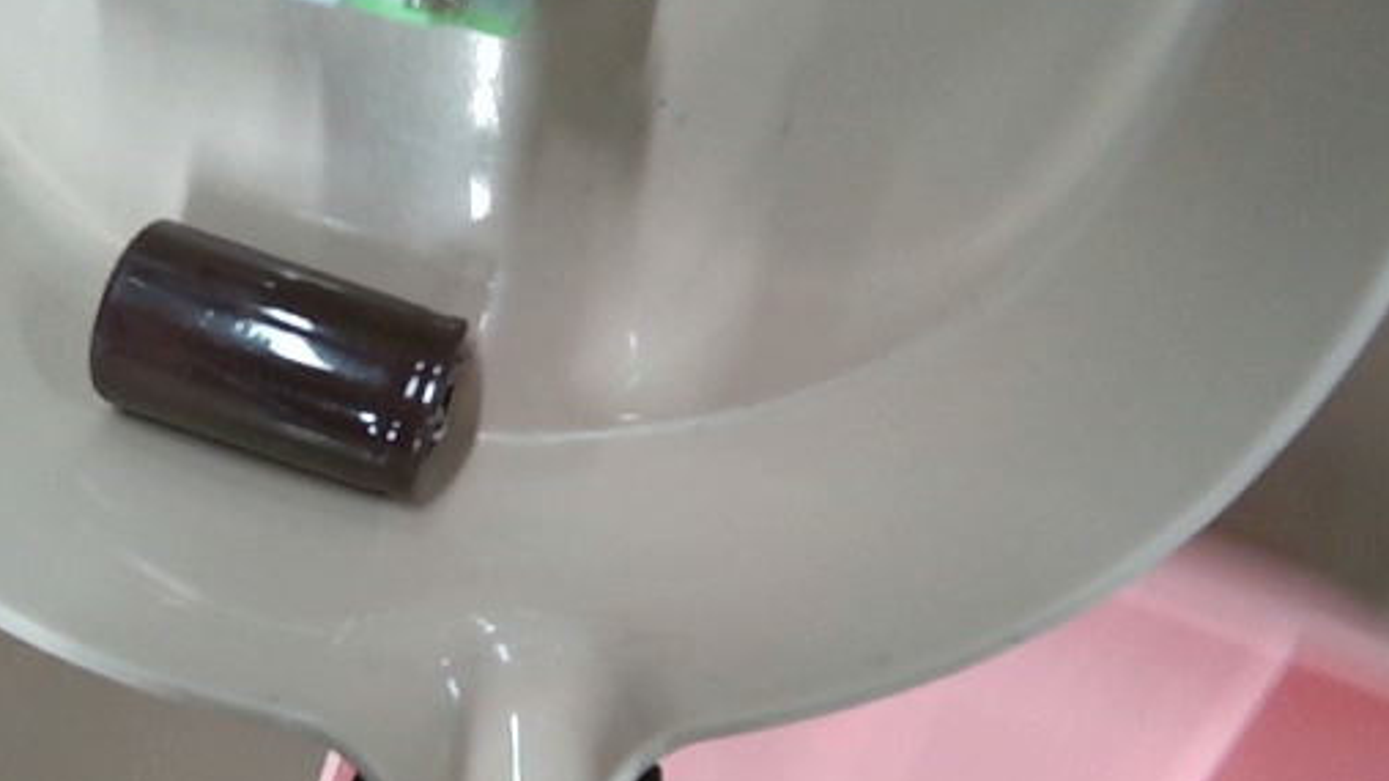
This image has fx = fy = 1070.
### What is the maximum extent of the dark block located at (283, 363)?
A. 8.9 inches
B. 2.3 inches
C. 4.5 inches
B

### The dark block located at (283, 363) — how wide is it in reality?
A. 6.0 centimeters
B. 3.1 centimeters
B

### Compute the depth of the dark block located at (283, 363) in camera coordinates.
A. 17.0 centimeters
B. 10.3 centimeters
A

